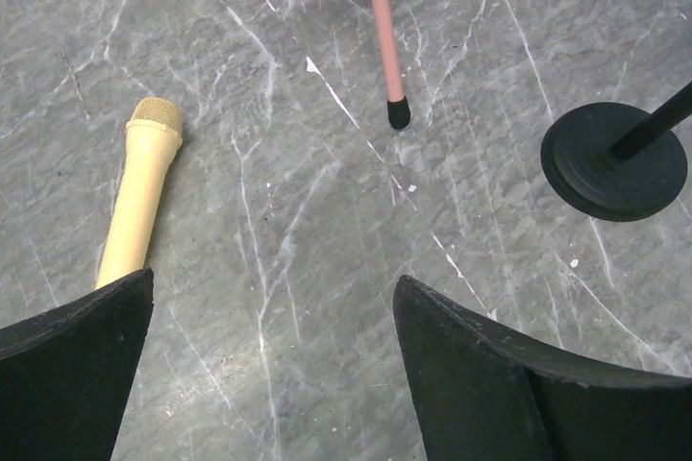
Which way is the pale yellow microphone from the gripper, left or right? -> Left
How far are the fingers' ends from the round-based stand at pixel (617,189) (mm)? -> 338 mm
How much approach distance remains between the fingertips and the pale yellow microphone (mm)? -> 214 mm
